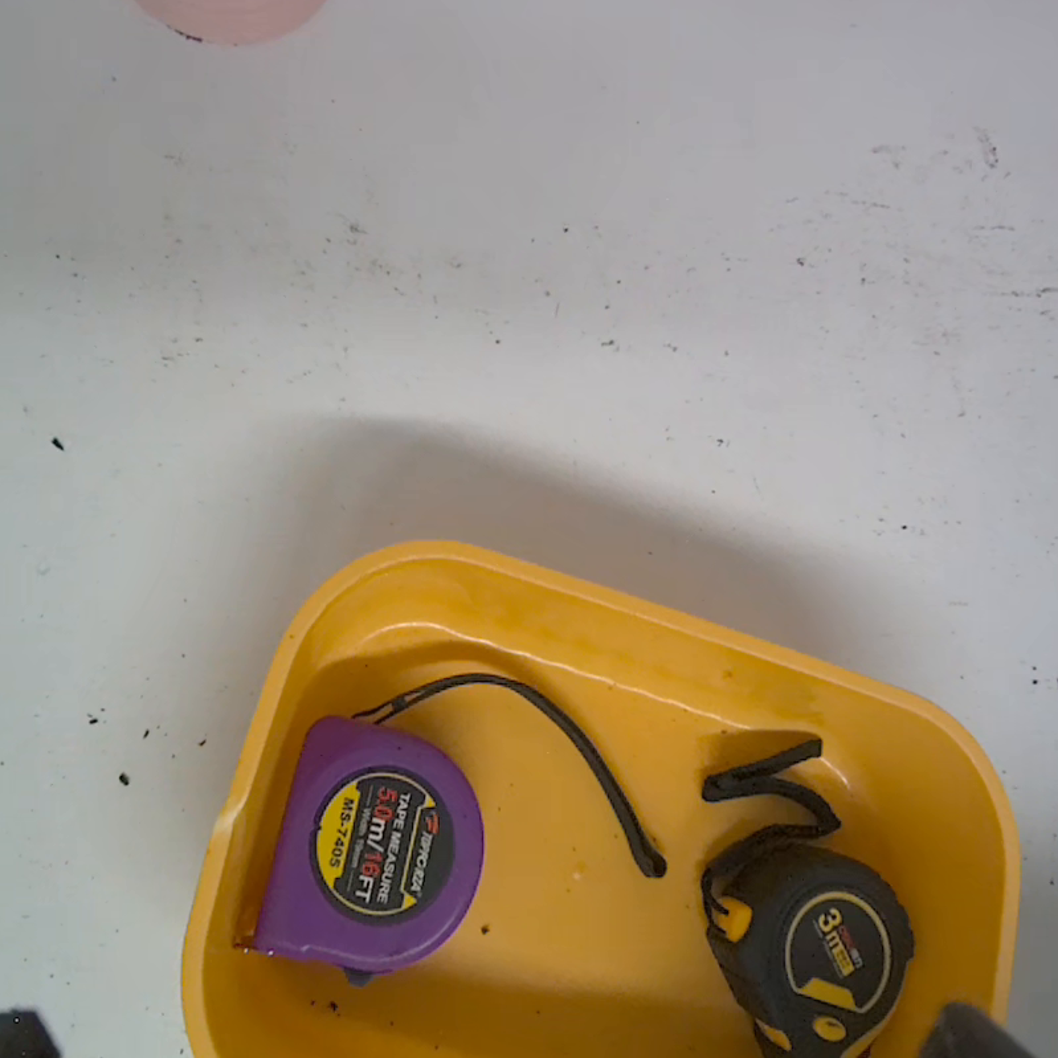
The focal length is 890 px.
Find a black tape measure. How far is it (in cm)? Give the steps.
Location: (813, 940)
Opposite edges: (718, 963), (884, 882)
Span in pixels = √((884 − 718)² + (963 − 882)²) = 185 px
Physical span ≈ 6.4 cm
Distance from the camera = focal length × physical span ÷ span in pixels = 890 × 6.4 ÷ 185 = 30.8 cm
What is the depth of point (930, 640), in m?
0.37
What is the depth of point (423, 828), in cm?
28.4
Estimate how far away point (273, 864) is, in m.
0.28
